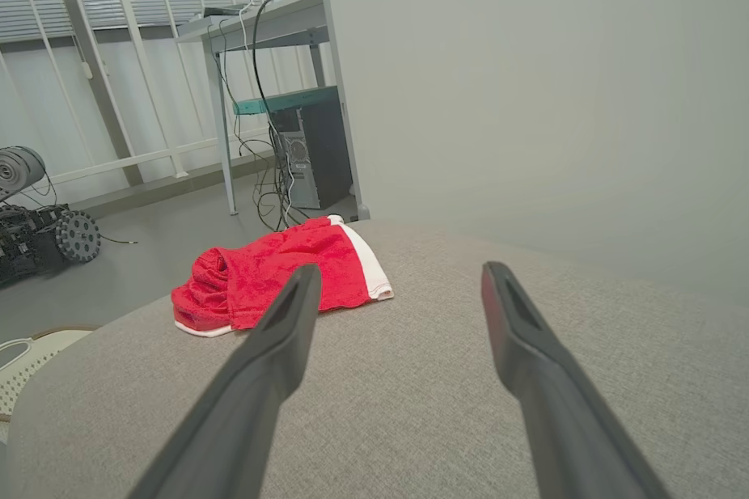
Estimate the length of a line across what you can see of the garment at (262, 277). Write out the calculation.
Real span ≈ 20.9 cm
Edges: (172, 296), (373, 254)
Span in the image = √((373 - 172)² + (296 - 254)²) = 205 px
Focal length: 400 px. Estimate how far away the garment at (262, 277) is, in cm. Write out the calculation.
Distance from the camera = focal length × real span / span in the image = 400 × 20.9 / 205 = 40.8 cm
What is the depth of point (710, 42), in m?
0.48
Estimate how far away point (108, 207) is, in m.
2.08
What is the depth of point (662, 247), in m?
0.60
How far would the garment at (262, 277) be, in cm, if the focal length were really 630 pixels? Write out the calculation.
Distance from the camera = focal length × real span / span in the image = 630 × 20.9 / 205 = 64.2 cm
